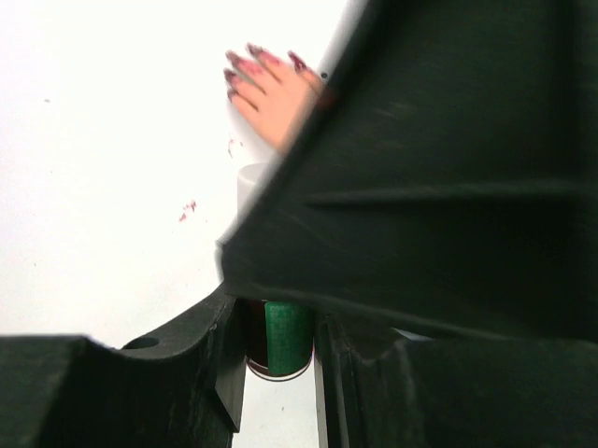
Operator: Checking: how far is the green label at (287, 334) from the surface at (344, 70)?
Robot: 80 mm
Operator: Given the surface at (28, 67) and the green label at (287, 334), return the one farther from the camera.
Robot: the surface at (28, 67)
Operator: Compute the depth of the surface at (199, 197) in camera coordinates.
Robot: 375 mm
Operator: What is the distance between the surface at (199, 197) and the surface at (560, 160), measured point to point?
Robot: 351 mm
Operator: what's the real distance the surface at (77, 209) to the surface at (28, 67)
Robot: 208 mm
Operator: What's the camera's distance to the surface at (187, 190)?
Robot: 378 mm
